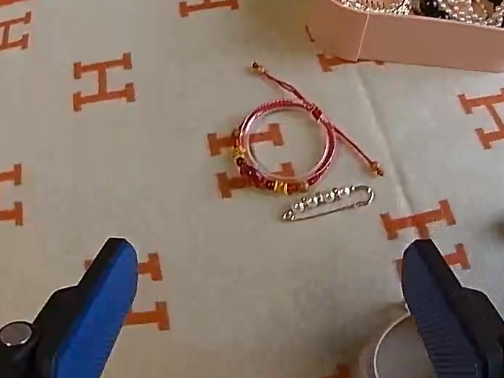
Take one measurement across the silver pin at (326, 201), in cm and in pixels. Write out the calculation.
Physical span: about 5.5 cm
Opposite edges: (284, 211), (374, 191)
Span in pixels = sqrt((374 - 284)^2 + (211 - 191)^2) = 92 px
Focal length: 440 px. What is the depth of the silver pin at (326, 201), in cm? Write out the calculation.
Distance from the camera = focal length * physical span / span in pixels = 440 * 5.5 / 92 = 26.3 cm
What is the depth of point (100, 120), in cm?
28.3
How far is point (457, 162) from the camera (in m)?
0.267
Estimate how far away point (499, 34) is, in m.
0.266
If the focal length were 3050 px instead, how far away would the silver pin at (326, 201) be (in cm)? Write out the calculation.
Distance from the camera = focal length * physical span / span in pixels = 3050 * 5.5 / 92 = 182.3 cm
